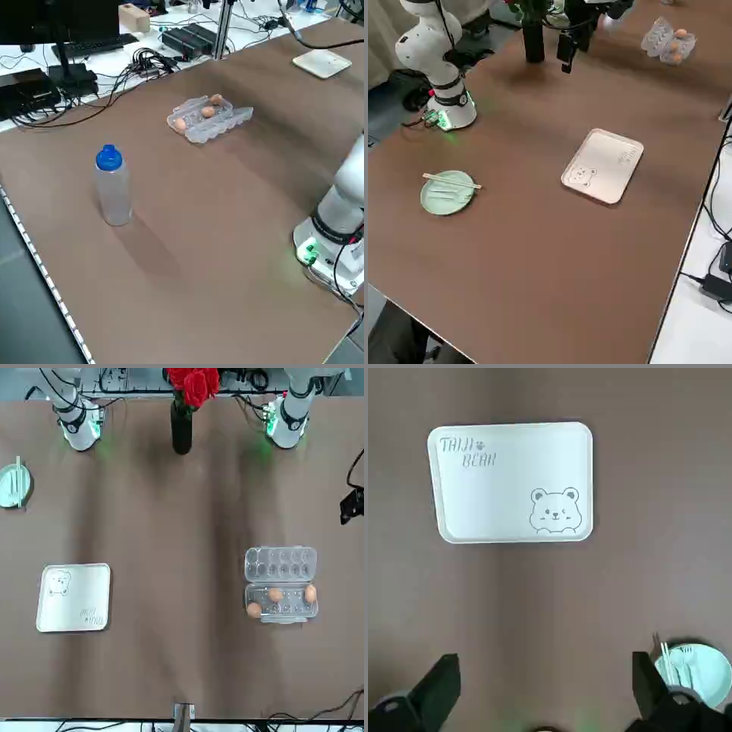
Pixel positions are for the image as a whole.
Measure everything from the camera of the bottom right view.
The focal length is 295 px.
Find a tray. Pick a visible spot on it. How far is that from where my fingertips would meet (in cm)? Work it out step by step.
Where the fingertips would meet: at (548, 654), depth ≈ 15.6 cm
Tray: at (511, 481), depth ≈ 56.5 cm
Forward = object depth - fingertip depth = 56.5 - 15.6 = 40.9 cm
Right of the fingertips ≈ -9.5 cm
Down from the fingertips ≈ -18.8 cm
Distance = sqrt(forward^2 + right^2 + down^2) = sqrt(40.9^2 + (-9.5)^2 + (-18.8)^2) = 46.0 cm
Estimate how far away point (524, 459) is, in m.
0.553
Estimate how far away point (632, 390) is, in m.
0.519
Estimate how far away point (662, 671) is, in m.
0.648
